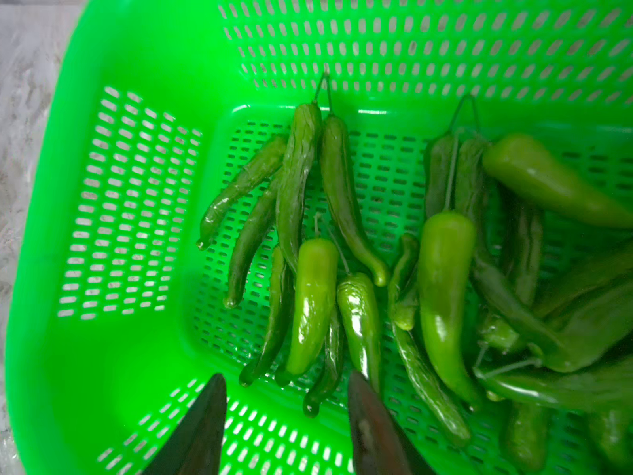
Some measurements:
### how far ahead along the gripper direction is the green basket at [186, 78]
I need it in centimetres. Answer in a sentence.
The axial distance from the jaws to the green basket at [186, 78] is 13.2 centimetres.

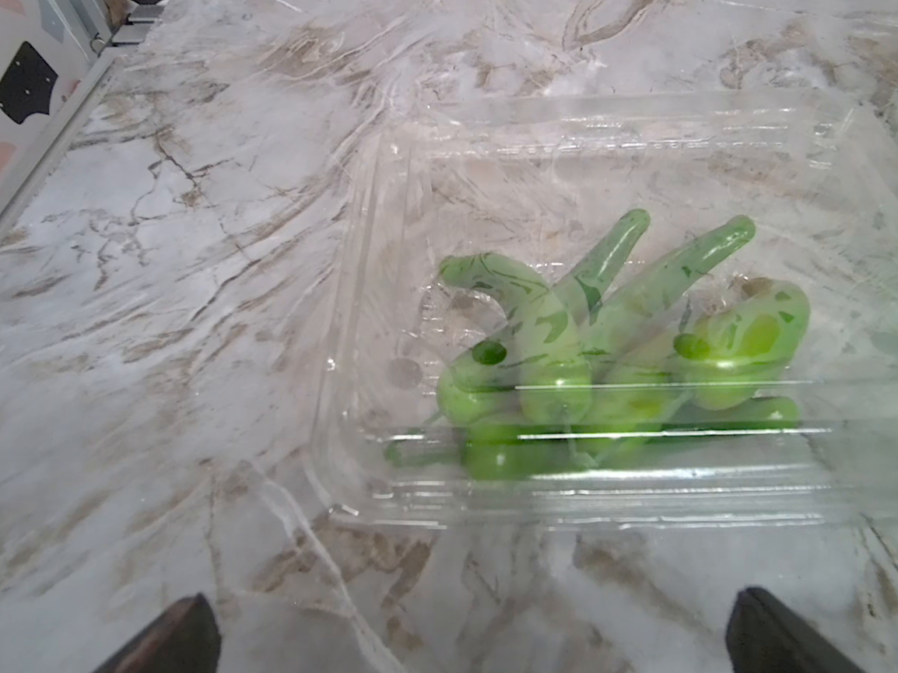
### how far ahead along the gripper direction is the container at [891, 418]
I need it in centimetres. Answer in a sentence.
The axial distance from the jaws to the container at [891, 418] is 8.7 centimetres.

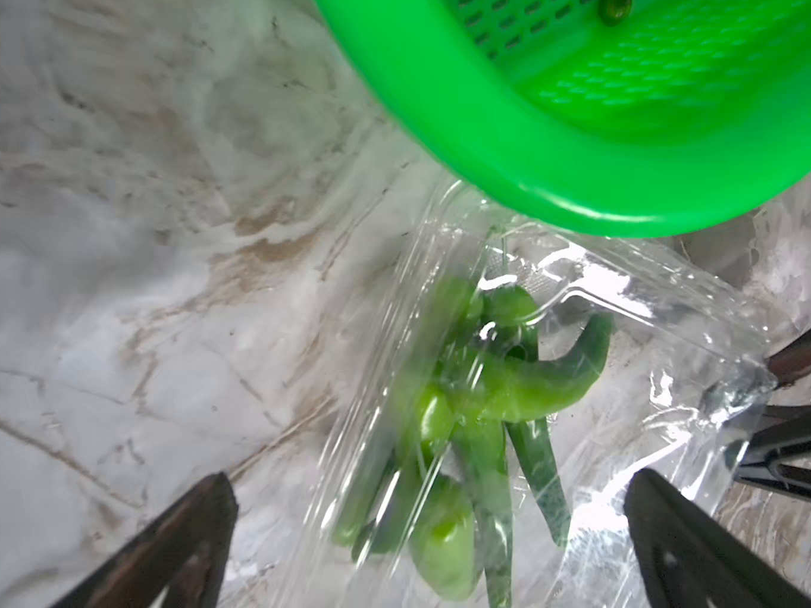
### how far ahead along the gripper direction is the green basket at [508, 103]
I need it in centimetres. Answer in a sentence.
The axial distance from the jaws to the green basket at [508, 103] is 1.1 centimetres.

